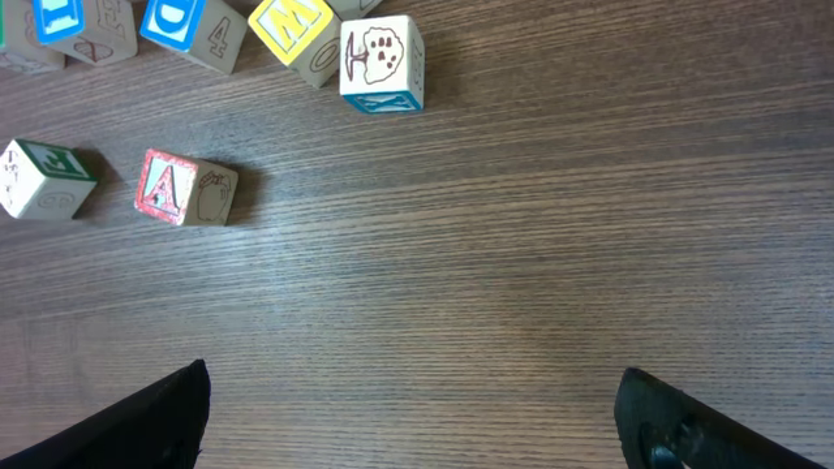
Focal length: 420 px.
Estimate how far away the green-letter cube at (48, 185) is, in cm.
22.7
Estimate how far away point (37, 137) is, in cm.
25.1
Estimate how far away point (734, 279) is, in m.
0.168
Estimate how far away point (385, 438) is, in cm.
20.2
